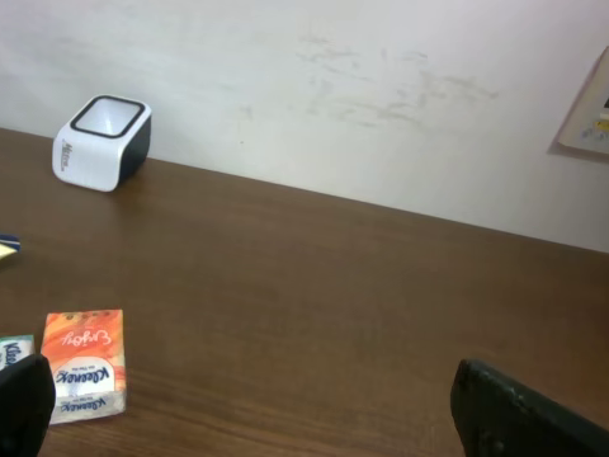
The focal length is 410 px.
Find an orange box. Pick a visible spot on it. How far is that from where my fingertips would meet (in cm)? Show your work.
Where the fingertips would meet: pixel (250, 378), depth ≈ 9.5 cm
Orange box: pixel (81, 348), depth ≈ 26.4 cm
Forward = object depth − fingertip depth = 26.4 − 9.5 = 16.9 cm
Right of the fingertips ≈ -10.9 cm
Down from the fingertips ≈ 4.3 cm
Total distance = √(forward² + right² + down²) = √(16.9² + (-10.9)² + 4.3²) = 20.6 cm
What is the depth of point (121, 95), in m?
0.598
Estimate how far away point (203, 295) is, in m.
0.376
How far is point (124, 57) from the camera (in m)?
0.573
